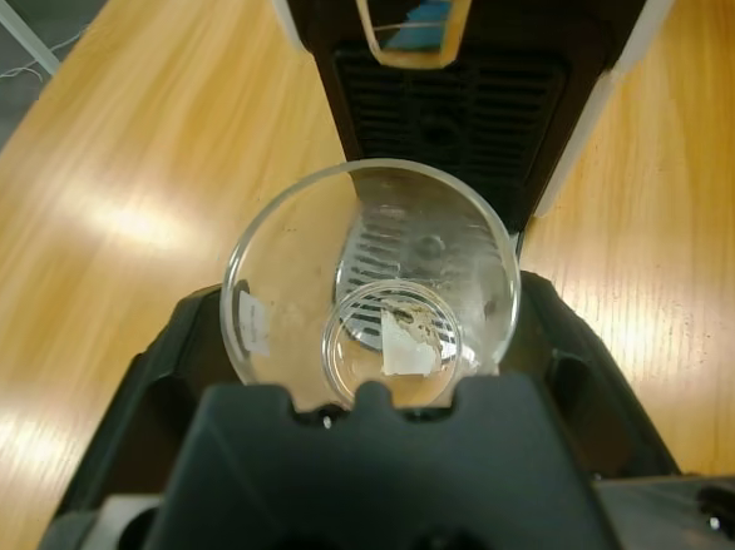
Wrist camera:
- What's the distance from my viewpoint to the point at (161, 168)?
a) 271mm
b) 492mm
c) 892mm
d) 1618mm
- a)
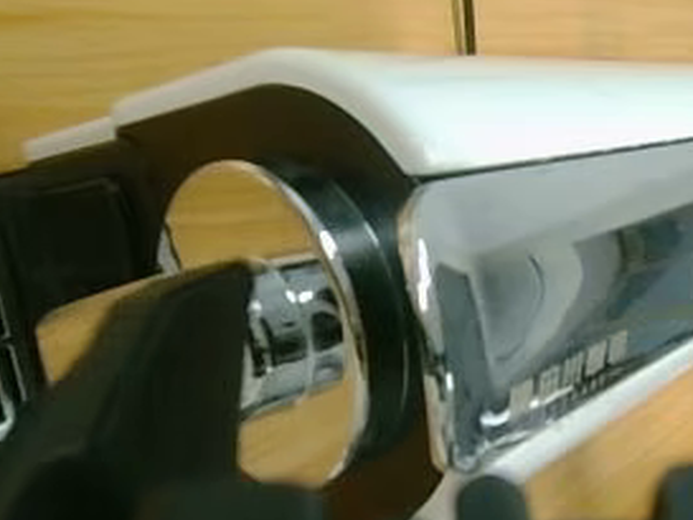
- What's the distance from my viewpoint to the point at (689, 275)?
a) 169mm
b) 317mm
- a)
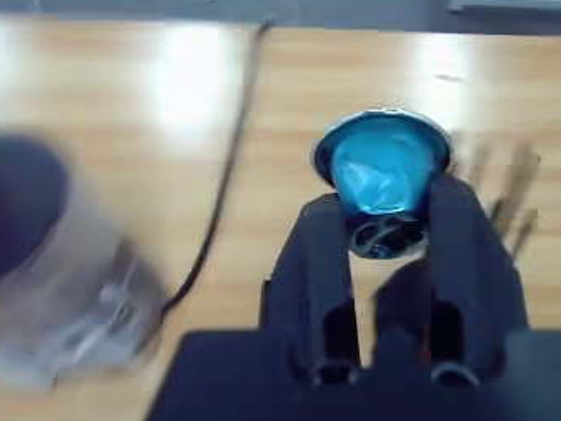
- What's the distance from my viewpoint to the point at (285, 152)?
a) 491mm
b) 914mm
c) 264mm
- a)
